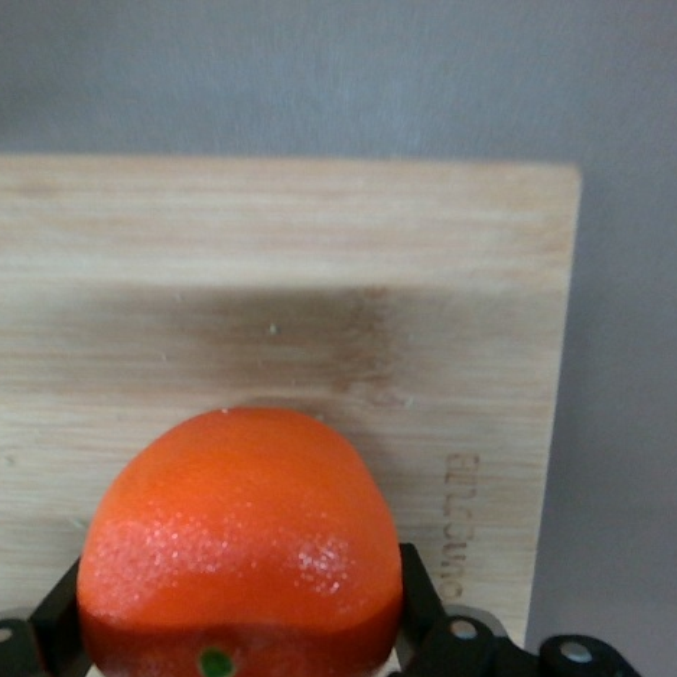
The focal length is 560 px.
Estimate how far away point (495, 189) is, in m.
0.154
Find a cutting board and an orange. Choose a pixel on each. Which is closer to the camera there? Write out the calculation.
Cutting board: pixel (29, 313), depth ≈ 16.6 cm
Orange: pixel (241, 562), depth ≈ 11.2 cm
Compare the depths: 11.2 < 16.6
Answer: orange
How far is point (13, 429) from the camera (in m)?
0.174
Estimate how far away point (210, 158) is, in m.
0.156
